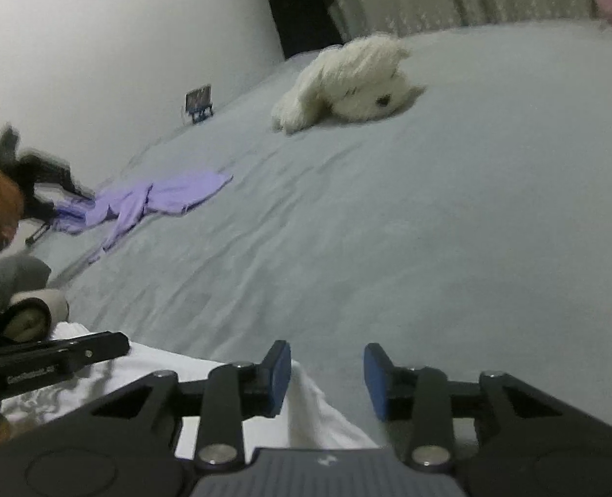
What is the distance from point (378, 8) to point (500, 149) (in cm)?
210.0

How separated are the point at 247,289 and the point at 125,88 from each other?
66.23 inches

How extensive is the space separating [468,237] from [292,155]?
303 mm

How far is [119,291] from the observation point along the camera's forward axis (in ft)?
1.18

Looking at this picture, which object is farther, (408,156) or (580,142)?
(408,156)

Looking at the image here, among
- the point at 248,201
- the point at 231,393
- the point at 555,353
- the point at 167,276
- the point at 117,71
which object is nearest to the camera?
the point at 231,393

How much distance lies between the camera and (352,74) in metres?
0.46

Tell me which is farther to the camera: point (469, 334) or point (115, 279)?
point (115, 279)

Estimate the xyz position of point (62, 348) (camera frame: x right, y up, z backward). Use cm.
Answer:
(-14.9, -5.9, -18.0)

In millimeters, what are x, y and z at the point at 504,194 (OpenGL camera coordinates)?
(149, 43, -245)

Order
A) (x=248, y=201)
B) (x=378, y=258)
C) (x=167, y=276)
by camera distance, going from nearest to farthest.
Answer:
(x=378, y=258) → (x=167, y=276) → (x=248, y=201)

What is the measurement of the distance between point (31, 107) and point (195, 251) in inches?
60.54

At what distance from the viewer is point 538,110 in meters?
0.34

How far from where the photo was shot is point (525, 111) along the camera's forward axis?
13.52 inches

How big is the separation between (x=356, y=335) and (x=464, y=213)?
0.403ft

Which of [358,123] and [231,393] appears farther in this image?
[358,123]

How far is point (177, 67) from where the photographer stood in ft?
5.42

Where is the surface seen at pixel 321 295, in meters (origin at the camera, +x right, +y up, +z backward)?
(0.010, -0.031, -0.238)

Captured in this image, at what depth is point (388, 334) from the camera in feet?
0.63

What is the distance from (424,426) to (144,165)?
3.213 ft

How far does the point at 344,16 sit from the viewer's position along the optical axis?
2012 mm

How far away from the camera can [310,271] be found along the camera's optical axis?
26.2 cm

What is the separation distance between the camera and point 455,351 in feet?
0.54
